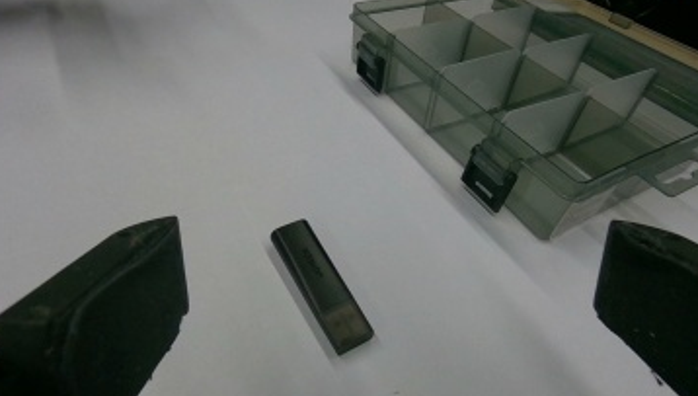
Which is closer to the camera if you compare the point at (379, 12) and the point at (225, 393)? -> The point at (225, 393)
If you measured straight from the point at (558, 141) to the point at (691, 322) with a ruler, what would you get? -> 19.5 cm
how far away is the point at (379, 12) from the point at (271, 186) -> 15.5 cm
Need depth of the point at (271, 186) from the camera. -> 22.1 cm
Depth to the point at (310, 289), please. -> 17.1 cm
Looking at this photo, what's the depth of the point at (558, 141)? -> 24.3 cm
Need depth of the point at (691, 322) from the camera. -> 6.7 cm
